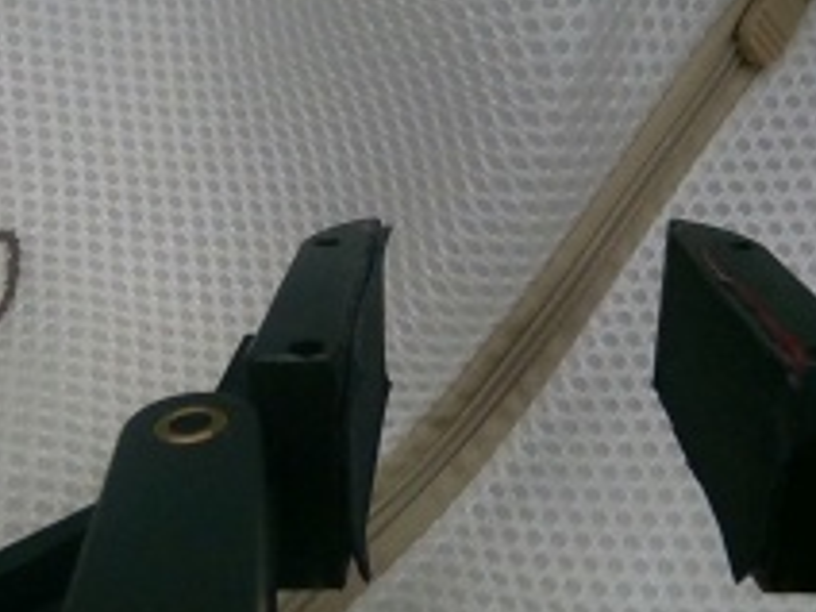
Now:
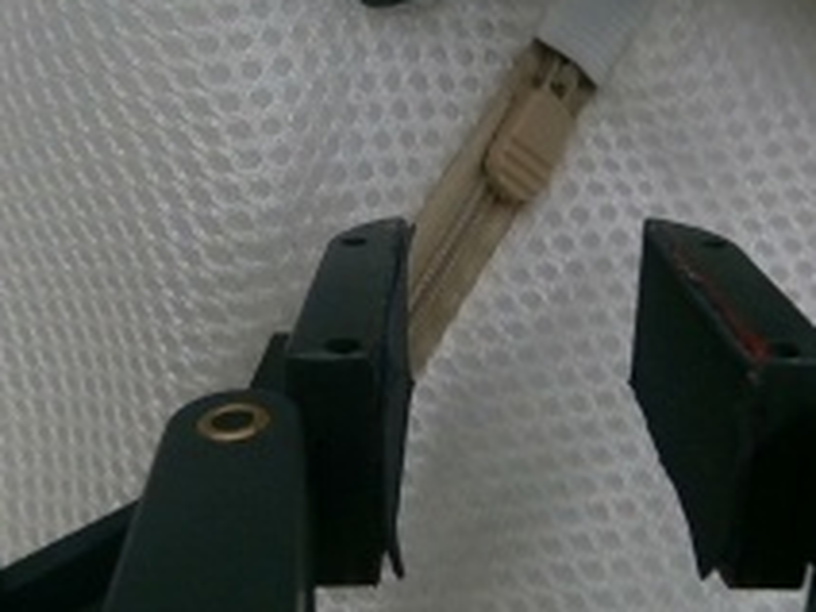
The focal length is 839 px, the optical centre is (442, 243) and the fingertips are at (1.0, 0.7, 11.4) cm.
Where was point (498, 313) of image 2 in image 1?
[738, 152]
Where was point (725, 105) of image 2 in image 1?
out of view
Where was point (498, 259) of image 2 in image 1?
[739, 111]
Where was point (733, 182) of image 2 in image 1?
out of view
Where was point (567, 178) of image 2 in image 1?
[798, 52]
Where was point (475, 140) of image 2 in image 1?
[731, 11]
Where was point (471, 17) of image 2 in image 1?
out of view
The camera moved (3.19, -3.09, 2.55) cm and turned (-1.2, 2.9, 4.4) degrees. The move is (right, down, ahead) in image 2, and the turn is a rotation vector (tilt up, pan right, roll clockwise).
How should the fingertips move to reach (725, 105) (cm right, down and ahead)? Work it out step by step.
Match in image 1: out of view, so can't triangulate
Estimated depth ≈ 13.7 cm
Right of the camera = (x - centre x) × depth / focal length = (725 - 442) × 13.7 / 839 = 4.6 cm
Down from the camera = (y - centre y) × depth / focal length = (105 - 243) × 13.7 / 839 = -2.3 cm
Offset = (right, down, depth) - fingertips = (4.6, -2.3, 13.7) - (1.0, 0.7, 11.4) = (3.6, -3.0, 2.3) cm
Between the fingers? no
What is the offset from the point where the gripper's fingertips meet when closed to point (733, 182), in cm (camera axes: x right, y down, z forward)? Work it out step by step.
Match in image 1: out of view, so can't triangulate
Estimated depth ≈ 13.8 cm
Right of the camera = (x - centre x) × depth / focal length = (733 - 442) × 13.8 / 839 = 4.8 cm
Down from the camera = (y - centre y) × depth / focal length = (182 - 243) × 13.8 / 839 = -1.0 cm
Offset = (right, down, depth) - fingertips = (4.8, -1.0, 13.8) - (1.0, 0.7, 11.4) = (3.8, -1.7, 2.4) cm
Between the fingers? no
